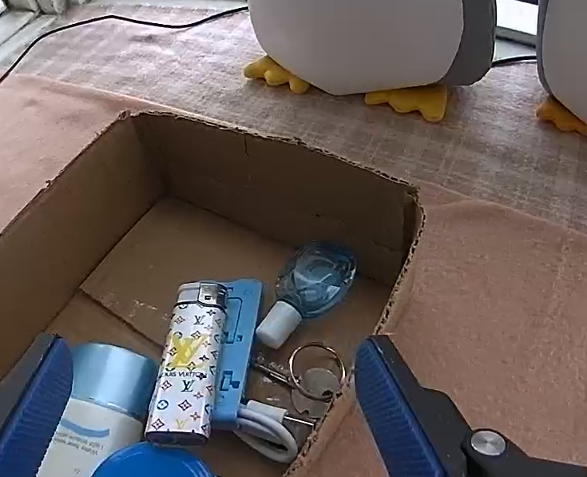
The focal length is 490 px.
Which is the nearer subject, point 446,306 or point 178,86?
point 446,306

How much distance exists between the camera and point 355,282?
0.767ft

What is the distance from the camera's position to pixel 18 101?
404 mm

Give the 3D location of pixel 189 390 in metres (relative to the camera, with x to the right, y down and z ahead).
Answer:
(-0.037, 0.056, 0.172)

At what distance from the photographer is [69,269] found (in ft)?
0.802

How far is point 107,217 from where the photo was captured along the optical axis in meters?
0.256

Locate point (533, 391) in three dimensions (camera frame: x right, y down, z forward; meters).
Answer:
(0.108, 0.067, 0.193)

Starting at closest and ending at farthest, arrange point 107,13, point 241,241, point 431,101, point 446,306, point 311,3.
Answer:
point 446,306 < point 241,241 < point 311,3 < point 431,101 < point 107,13

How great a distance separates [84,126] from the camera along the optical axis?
0.355 meters

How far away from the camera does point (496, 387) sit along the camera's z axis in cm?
19.8

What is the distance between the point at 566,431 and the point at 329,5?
0.860ft

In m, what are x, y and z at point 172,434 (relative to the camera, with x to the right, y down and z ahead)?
(-0.040, 0.068, 0.158)

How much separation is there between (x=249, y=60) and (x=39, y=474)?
33.1 cm

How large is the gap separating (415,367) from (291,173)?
0.103 m

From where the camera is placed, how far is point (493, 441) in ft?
0.256

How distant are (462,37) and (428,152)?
7.5 centimetres

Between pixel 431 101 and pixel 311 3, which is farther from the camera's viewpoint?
pixel 431 101

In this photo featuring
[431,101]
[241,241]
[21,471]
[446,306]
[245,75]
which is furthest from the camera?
[245,75]

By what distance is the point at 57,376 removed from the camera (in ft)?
0.316

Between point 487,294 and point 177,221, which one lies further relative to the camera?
point 177,221

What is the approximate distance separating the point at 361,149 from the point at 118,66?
0.253m

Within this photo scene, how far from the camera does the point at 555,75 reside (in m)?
0.267

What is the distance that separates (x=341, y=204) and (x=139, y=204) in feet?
0.405
